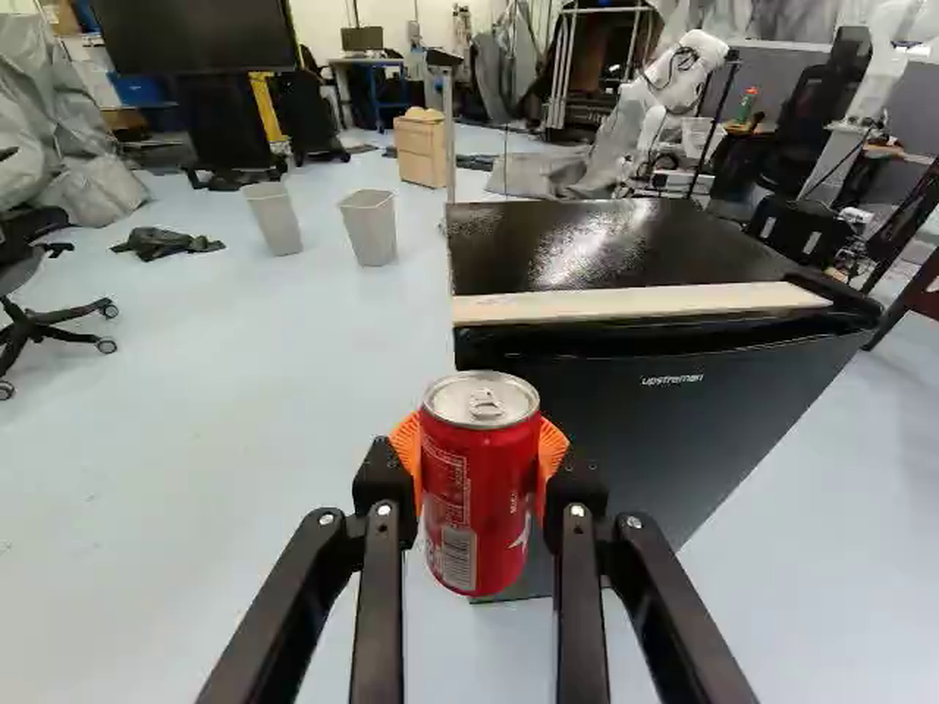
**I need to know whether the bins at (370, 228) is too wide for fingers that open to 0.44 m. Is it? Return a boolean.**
false

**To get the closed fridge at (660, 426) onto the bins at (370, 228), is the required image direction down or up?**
up

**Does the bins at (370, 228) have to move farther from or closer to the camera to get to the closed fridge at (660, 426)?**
closer

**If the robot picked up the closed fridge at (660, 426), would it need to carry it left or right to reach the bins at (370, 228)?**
left

